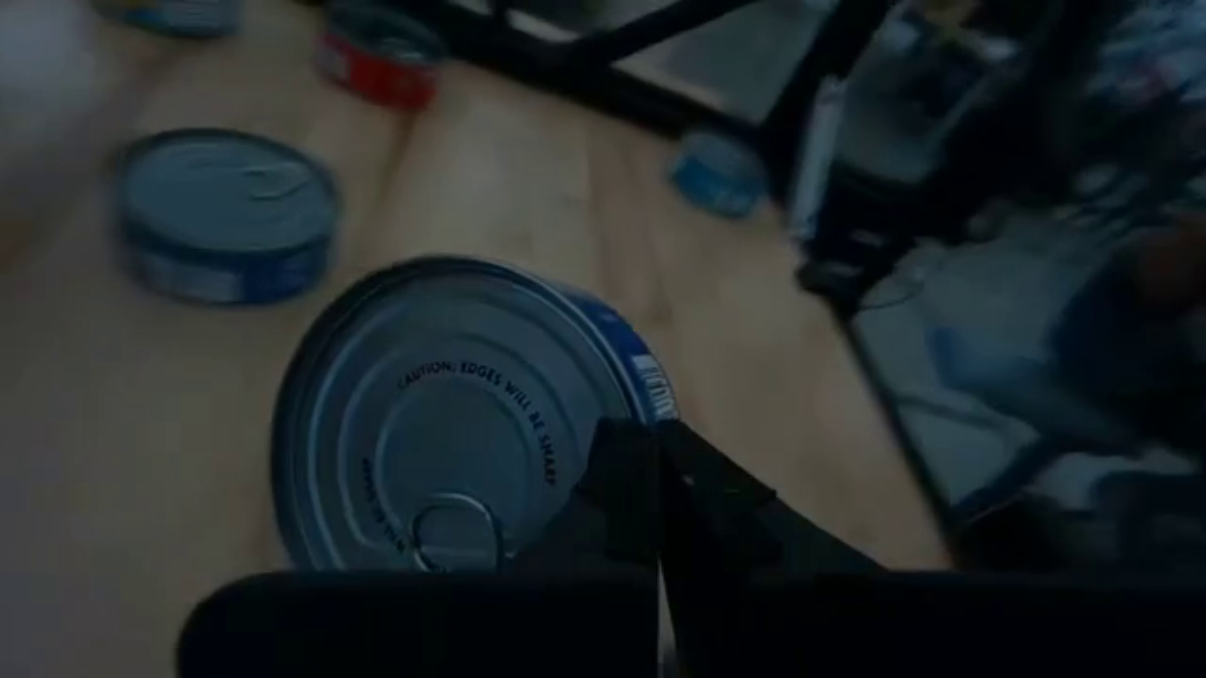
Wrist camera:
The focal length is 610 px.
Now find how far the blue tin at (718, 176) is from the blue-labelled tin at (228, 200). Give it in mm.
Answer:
347 mm.
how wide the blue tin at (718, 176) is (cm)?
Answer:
7.8 cm.
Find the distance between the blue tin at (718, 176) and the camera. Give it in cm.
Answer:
48.6 cm.
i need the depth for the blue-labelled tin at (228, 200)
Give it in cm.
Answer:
25.3 cm.
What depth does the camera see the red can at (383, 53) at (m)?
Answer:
0.390 m.
